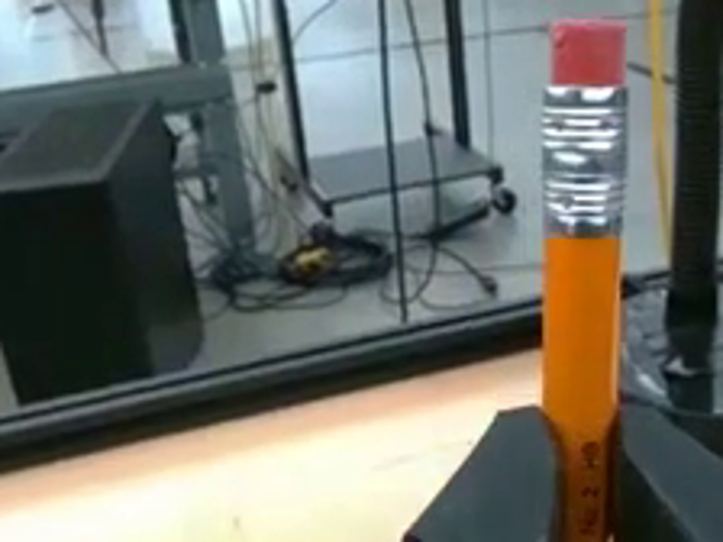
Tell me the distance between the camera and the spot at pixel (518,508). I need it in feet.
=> 0.3 feet
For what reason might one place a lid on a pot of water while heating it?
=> A lid retains heat, so the water comes to a boil more quickly.
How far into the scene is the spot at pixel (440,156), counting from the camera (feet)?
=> 10.3 feet
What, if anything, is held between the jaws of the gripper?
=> An orange pencil.
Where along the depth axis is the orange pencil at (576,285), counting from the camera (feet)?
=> 0.3 feet
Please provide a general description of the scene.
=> An orange pencil with a reddish-pink eraser stands in the foreground, near a light-coloured surface with a dark edge. Beyond it, a grey floor holds tangled cables, a wheeled stand with a low shelf, and a large black box-like object.
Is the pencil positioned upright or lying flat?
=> It is upright.
